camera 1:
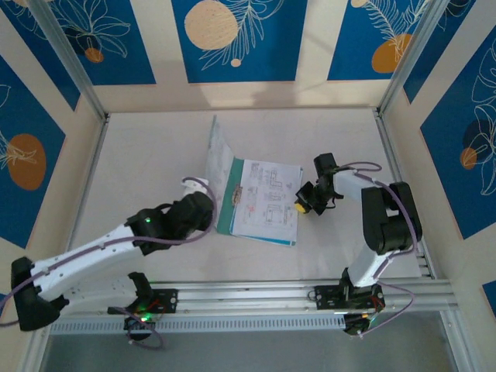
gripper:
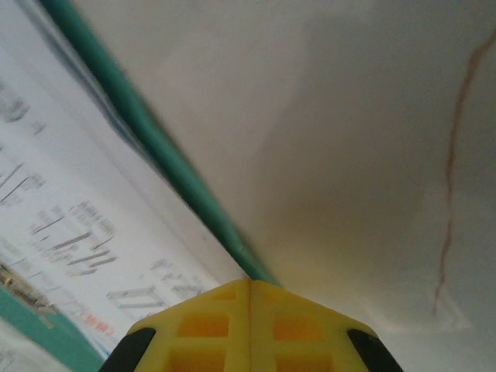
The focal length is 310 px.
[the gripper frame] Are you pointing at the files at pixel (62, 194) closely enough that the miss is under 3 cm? No
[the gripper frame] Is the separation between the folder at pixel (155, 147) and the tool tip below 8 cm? Yes
